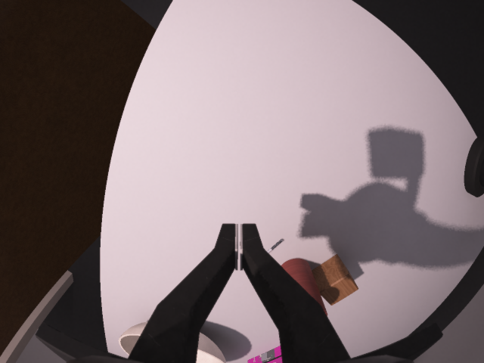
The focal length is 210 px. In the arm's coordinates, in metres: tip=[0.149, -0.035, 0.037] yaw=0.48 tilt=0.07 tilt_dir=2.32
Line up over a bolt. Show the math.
Bolt: pixel (274, 246)
Spot straight below the gripper: (240, 178)
Error right in the image ≈ 0.033 m
Error up in the image ≈ -0.068 m
Image right, in the arm's axes = (cos(yaw), sin(yaw)) = (cos(0.48), sin(0.48)) = (0.887, 0.462)
Image up, in the arm's axes = (-sin(yaw), cos(yaw)) = (-0.462, 0.887)
Move = error right × image right + error up × image up = 0.033 × (0.887, 0.462) + (-0.068) × (-0.462, 0.887) = (0.061, -0.045) m
New position = tip + move = (0.149, -0.035) + (0.061, -0.045) = (0.210, -0.080) m
Distance to move = √(0.061² + (-0.045)²) = 0.076 m
Already lined up (within 0.02 m)? 0.076 ≥ 0.02, so no
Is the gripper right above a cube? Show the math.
Cube: pixel (334, 280)
Spot straight below the gripper: (240, 178)
Error right in the image ≈ 0.094 m
Error up in the image ≈ -0.095 m
Image right, in the arm's axes = (cos(yaw), sin(yaw)) = (cos(0.48), sin(0.48)) = (0.887, 0.462)
Image up, in the arm's axes = (-sin(yaw), cos(yaw)) = (-0.462, 0.887)
Move = error right × image right + error up × image up = 0.094 × (0.887, 0.462) + (-0.095) × (-0.462, 0.887) = (0.127, -0.041) m
New position = tip + move = (0.149, -0.035) + (0.127, -0.041) = (0.276, -0.076) m
Distance to move = √(0.127² + (-0.041)²) = 0.133 m
Lined up (within 0.02 m)? 0.133 ≥ 0.02, so no
